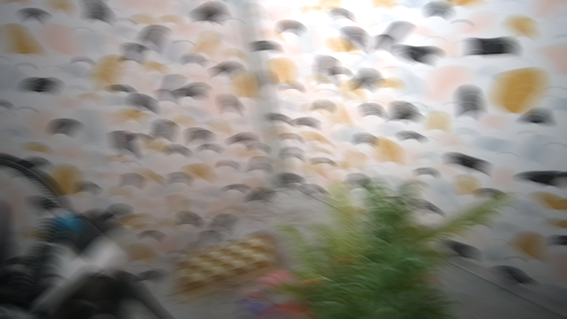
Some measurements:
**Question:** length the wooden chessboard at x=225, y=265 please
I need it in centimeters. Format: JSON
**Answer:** {"answer_cm": 23.9}

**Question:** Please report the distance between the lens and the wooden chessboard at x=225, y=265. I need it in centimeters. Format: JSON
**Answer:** {"answer_cm": 78.8}

